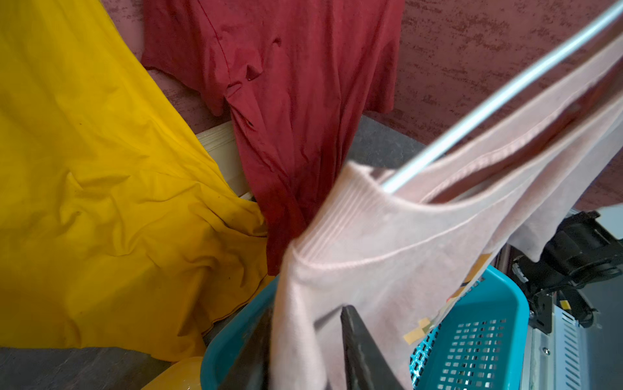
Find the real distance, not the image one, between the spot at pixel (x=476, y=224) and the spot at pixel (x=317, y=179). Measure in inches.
~15.5 in
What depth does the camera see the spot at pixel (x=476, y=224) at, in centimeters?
~12.4 cm
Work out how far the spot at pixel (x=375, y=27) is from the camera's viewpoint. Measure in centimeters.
~42.4 cm
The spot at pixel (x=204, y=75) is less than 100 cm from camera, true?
yes
